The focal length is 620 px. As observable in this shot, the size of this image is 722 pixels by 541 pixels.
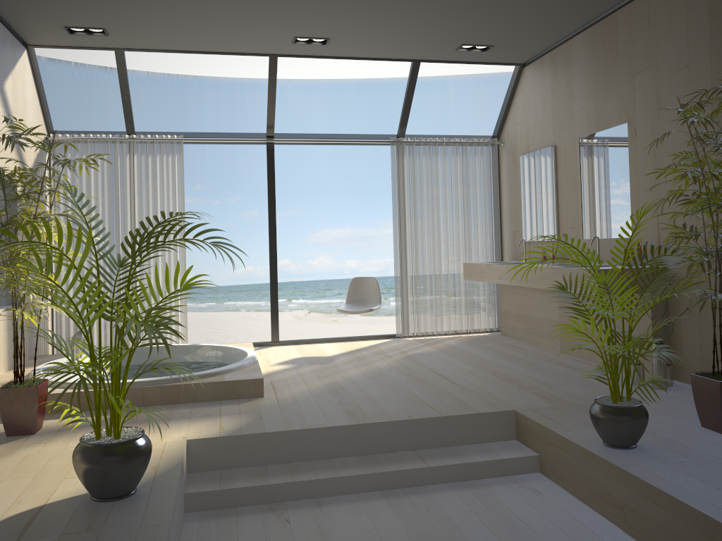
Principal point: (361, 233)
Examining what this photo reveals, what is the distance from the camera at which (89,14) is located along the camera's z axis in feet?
15.2

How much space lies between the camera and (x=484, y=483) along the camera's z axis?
3.21m

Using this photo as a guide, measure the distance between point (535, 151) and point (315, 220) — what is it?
36.4 feet

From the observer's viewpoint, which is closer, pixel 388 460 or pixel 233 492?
pixel 233 492

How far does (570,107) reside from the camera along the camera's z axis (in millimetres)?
5443

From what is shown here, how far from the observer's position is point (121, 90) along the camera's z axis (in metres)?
5.70

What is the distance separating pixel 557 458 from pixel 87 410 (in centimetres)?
278

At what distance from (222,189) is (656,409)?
45.7ft

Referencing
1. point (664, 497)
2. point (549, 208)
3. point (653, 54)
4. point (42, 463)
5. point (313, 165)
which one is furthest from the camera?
point (313, 165)

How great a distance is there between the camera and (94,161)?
12.5 ft

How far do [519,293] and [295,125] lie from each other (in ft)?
38.0

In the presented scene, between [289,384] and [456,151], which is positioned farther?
[456,151]

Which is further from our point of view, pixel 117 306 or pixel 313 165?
pixel 313 165

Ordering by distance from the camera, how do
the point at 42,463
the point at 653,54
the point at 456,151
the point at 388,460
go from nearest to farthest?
the point at 42,463
the point at 388,460
the point at 653,54
the point at 456,151

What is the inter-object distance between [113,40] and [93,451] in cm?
387

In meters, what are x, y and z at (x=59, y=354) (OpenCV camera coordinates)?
(-2.57, 1.04, 5.33)

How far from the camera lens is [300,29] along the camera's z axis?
5.09 metres

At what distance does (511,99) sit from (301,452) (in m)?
4.49

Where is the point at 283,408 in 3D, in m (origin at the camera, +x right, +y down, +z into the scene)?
(-0.47, 1.07, 3.80)

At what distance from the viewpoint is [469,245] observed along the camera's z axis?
21.8 ft

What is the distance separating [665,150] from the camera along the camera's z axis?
429 centimetres

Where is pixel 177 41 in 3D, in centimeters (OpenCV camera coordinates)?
(-156, -162, 529)

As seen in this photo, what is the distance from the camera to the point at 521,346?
19.1 ft
